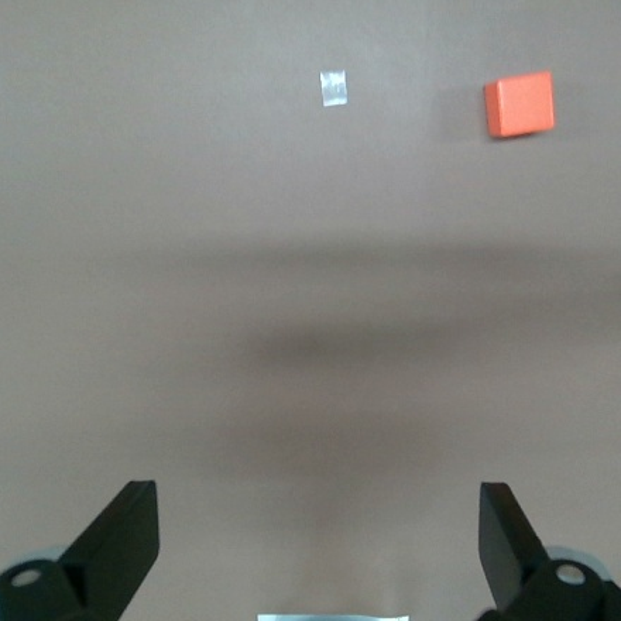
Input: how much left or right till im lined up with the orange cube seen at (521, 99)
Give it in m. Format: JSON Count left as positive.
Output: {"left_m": -0.161}
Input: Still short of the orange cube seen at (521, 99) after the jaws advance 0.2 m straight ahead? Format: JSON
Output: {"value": true}
